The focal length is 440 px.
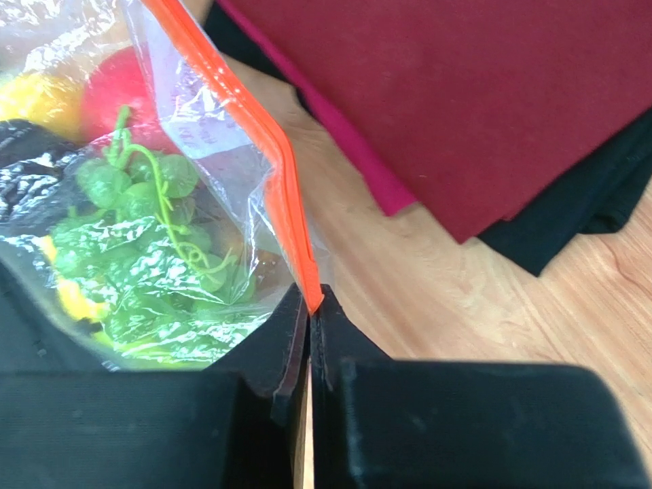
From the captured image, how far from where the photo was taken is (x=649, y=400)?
0.261m

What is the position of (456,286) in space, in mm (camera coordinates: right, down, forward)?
(82, 26, 280)

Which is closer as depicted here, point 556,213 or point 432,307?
point 556,213

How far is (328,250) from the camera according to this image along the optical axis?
294 mm

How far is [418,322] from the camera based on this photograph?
11.15 inches

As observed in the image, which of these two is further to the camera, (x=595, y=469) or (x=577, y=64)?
(x=577, y=64)

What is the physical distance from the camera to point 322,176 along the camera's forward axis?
0.297m

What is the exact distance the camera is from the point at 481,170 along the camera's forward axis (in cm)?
24.8

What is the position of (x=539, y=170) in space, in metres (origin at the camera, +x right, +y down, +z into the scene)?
(0.117, -0.040, 0.243)

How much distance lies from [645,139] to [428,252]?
13.3 cm

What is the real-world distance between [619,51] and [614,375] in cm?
18.3

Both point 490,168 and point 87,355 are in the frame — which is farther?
point 87,355

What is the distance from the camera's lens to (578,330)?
26.8cm

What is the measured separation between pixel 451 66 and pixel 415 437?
0.250 metres

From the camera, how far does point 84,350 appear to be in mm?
318

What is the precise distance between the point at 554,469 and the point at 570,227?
0.835 feet

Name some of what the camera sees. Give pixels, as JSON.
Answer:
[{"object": "orange strip", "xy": [237, 113]}]

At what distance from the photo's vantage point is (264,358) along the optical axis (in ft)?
0.275
